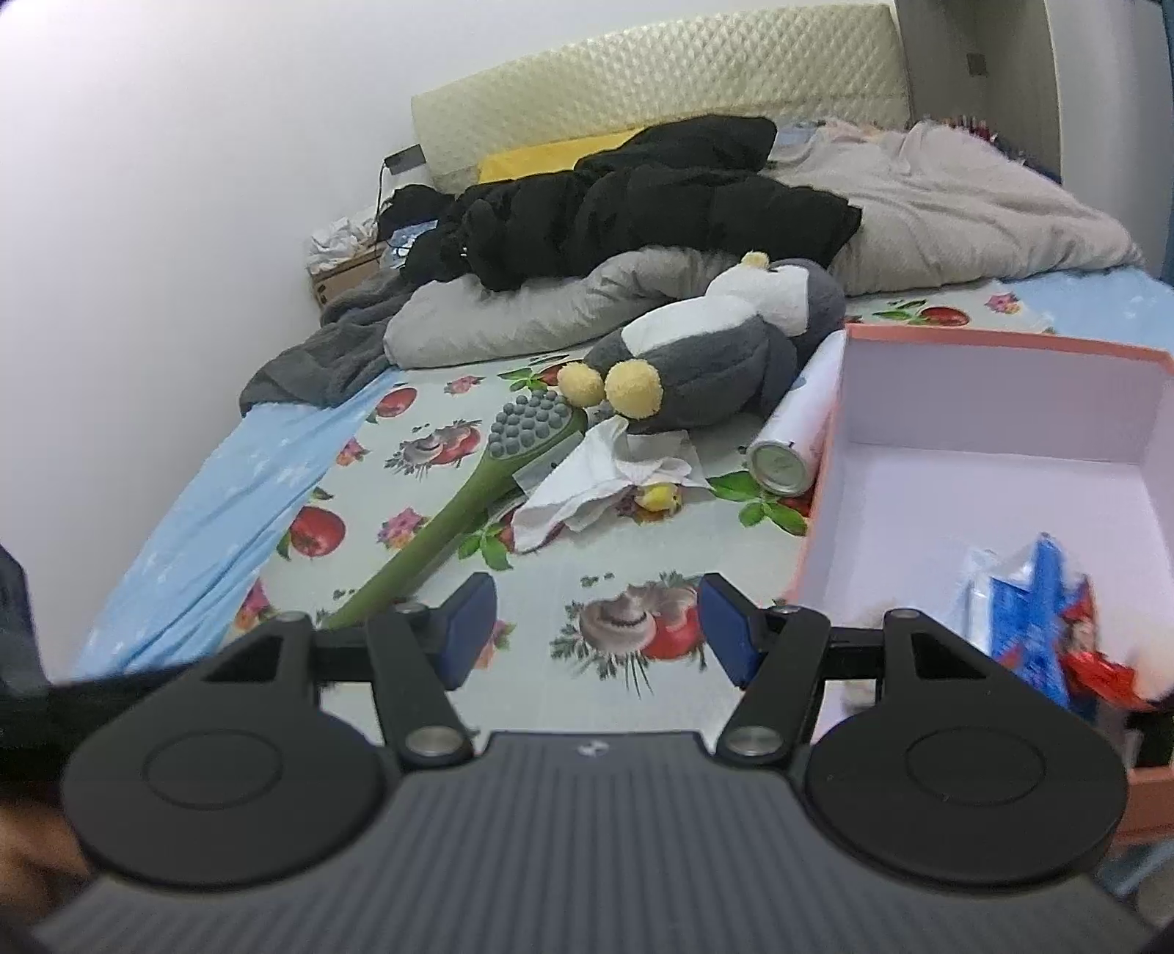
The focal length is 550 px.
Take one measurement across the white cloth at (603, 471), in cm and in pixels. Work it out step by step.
Real span ≈ 16.1 cm
Opposite edges: (528, 499), (689, 441)
Apparent span = √((689 − 528)² + (499 − 441)²) = 171 px
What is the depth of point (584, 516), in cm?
45.3
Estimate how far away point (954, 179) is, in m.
0.760
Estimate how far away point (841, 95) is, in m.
1.439
